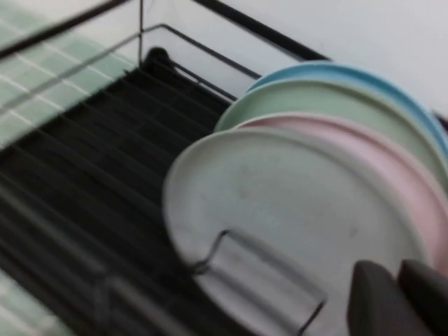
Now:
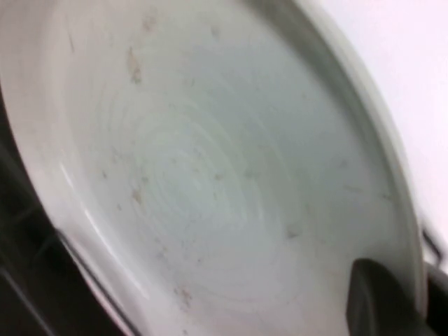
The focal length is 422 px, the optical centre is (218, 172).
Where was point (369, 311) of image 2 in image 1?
on the gripper
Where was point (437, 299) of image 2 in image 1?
on the gripper
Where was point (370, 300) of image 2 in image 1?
on the gripper
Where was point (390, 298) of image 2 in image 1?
on the gripper
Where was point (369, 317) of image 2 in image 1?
on the gripper
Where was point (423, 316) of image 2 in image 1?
on the gripper
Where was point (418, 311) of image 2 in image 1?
on the gripper
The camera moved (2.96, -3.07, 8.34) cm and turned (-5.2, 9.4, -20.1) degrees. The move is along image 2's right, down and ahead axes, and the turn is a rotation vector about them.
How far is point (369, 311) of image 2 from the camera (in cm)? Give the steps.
In image 1: it moves with the camera, so can't triangulate
Depth by eye ~ 8.8 cm
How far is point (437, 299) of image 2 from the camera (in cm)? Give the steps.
In image 1: it moves with the camera, so can't triangulate
Depth by eye ~ 9.5 cm
